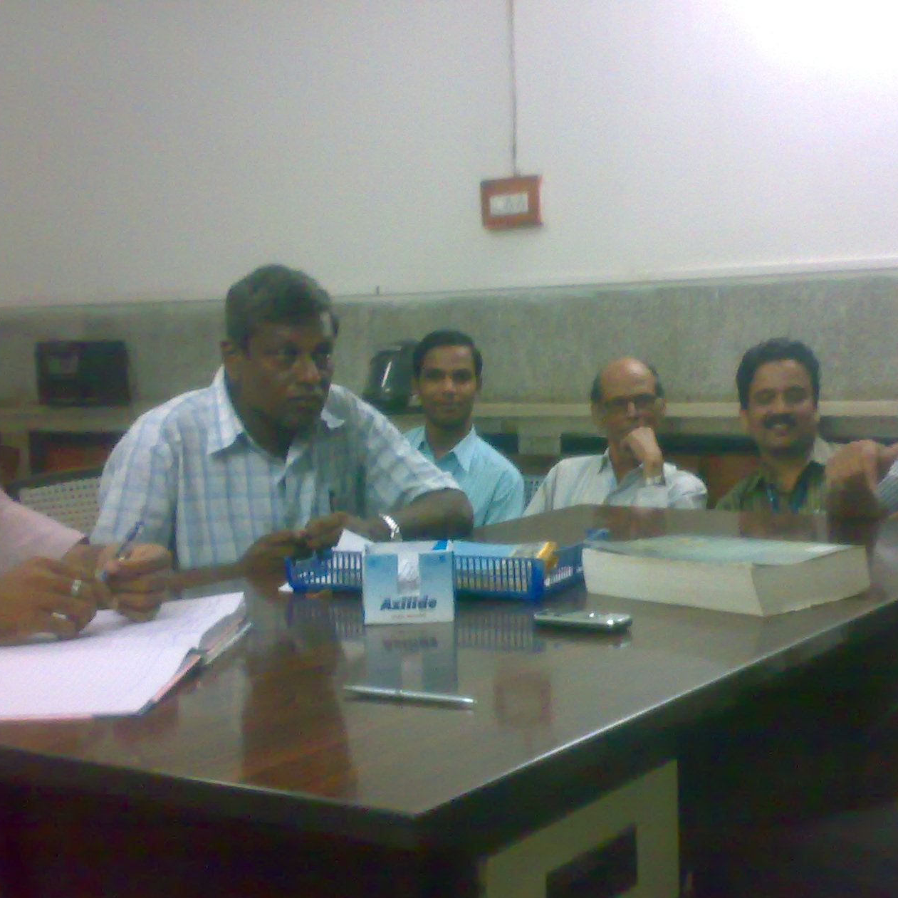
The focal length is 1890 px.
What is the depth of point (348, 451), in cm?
328.8
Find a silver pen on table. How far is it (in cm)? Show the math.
Position in the image: (409, 696)
Edges: (345, 688), (475, 703)
Apparent size = √((475 − 345)² + (703 − 688)²) = 131 px
True size ≈ 12.4 cm
Depth = focal length × true size / apparent size = 1890 × 12.4 / 131 = 178.9 cm
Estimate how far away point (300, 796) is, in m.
1.527
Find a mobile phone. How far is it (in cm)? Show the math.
Position in the image: (585, 620)
Edges: (532, 617), (631, 622)
Apparent size = √((631 − 532)² + (622 − 617)²) = 99 px
True size ≈ 10.7 cm
Depth = focal length × true size / apparent size = 1890 × 10.7 / 99 = 204.3 cm
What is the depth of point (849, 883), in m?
1.966
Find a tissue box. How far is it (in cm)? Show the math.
Position in the image: (409, 582)
Edges: (364, 584), (454, 581)
Apparent size = √((454 − 364)² + (584 − 581)²) = 90 px
True size ≈ 10.1 cm
Depth = focal length × true size / apparent size = 1890 × 10.1 / 90 = 212.1 cm
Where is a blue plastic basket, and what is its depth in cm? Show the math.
Position in the image: (465, 575)
Edges: (284, 569), (582, 575)
Apparent size = √((582 − 284)² + (575 − 569)²) = 298 px
True size ≈ 35.0 cm
Depth = focal length × true size / apparent size = 1890 × 35.0 / 298 = 222.0 cm
